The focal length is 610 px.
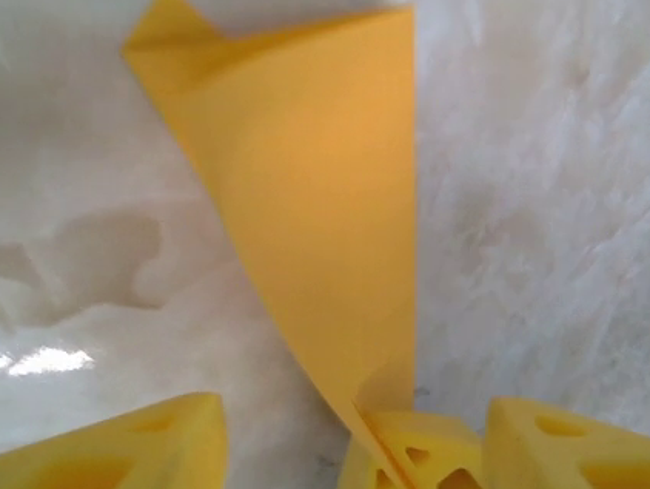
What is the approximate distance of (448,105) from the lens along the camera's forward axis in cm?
20.4

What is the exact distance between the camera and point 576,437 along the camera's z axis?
0.08m

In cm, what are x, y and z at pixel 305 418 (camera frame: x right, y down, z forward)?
(-0.6, 5.9, 21.3)

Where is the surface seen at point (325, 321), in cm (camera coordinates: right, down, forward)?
(0.0, 2.4, 19.3)

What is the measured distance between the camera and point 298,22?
152mm

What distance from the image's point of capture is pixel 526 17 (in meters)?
0.21

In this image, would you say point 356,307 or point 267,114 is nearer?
point 267,114

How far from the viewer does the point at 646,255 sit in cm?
39.2

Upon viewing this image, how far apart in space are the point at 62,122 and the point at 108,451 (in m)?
0.07

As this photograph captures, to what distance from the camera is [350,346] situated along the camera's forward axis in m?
0.20

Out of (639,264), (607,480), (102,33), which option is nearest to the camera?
(607,480)

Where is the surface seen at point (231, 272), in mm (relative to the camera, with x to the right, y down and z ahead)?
(-25, 7, 168)

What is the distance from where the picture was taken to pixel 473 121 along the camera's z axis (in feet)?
0.71

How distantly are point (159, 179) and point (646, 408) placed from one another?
1.729ft

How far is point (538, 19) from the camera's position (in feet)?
0.72

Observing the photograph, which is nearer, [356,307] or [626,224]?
[356,307]

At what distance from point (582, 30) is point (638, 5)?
5.0 cm

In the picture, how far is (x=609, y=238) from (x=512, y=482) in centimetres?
29.5

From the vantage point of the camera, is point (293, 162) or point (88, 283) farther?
point (293, 162)

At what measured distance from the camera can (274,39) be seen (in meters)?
0.15

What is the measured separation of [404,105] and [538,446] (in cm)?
13.1

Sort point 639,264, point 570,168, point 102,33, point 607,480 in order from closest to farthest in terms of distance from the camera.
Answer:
1. point 607,480
2. point 102,33
3. point 570,168
4. point 639,264
